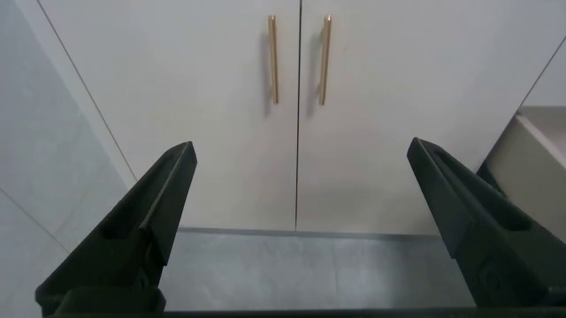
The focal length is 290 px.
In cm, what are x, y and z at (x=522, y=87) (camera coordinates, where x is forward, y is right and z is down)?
(48.3, 41.2, -13.1)

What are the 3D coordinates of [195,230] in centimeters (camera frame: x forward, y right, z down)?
(98.2, -29.7, 22.9)

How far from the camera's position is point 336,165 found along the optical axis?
25.29 inches

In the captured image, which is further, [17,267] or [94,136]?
[94,136]

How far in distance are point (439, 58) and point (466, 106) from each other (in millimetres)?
121

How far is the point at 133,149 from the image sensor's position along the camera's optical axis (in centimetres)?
64.2

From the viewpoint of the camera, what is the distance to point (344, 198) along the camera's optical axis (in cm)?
72.6

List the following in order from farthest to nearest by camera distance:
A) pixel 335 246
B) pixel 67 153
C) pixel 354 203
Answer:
pixel 335 246
pixel 354 203
pixel 67 153

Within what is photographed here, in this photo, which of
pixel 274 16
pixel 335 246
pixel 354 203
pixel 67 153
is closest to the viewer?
pixel 274 16

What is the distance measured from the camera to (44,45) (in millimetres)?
476

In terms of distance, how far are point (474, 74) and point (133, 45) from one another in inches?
22.24

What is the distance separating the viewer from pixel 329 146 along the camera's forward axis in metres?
0.602

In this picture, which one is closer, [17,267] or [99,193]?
[17,267]

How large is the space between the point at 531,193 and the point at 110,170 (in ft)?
2.830

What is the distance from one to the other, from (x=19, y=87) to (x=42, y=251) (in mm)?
280

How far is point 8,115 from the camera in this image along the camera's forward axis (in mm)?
433

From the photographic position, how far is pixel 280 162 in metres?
0.643

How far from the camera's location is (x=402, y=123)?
0.548 m

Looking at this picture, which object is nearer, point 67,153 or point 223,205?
point 67,153

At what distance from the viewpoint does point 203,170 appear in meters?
0.674

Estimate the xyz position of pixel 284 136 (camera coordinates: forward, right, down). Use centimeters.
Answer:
(58.9, 0.5, -5.5)

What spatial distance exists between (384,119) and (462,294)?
62.8cm

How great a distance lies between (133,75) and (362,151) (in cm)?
46.3
